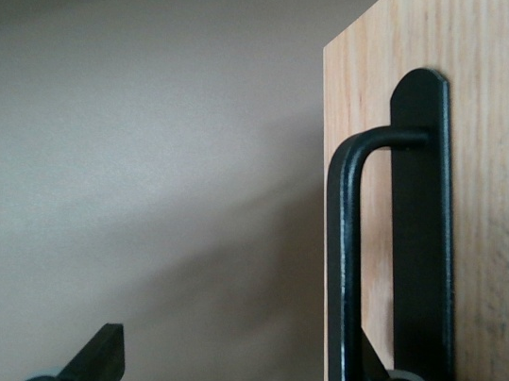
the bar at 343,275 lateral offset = right 0.038 m
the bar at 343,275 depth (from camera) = 0.111 m
